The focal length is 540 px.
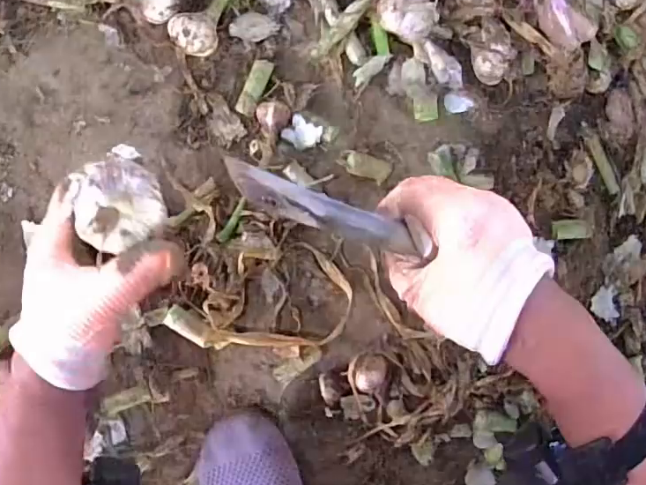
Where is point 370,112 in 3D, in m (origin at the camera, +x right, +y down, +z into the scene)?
(0.045, -0.112, 0.465)

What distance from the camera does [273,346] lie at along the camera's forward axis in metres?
0.455

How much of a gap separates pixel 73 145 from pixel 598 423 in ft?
1.469

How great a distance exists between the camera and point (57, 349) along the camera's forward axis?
0.841 ft

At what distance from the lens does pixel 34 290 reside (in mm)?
267

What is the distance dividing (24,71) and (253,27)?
20.7 cm

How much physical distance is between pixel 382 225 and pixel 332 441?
0.879 ft

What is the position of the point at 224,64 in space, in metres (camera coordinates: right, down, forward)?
(-0.079, -0.154, 0.445)

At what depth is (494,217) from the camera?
11.39 inches

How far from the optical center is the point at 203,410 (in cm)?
46.7

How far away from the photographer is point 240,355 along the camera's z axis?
468 mm

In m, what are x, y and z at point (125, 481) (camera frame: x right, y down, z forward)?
(-0.125, 0.159, 0.316)

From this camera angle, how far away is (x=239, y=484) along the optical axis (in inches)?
17.08

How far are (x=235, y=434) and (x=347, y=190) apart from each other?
0.757 feet

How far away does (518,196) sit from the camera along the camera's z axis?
47.5 cm

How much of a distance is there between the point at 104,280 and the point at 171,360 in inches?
8.73

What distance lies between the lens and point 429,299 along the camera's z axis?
29.6cm
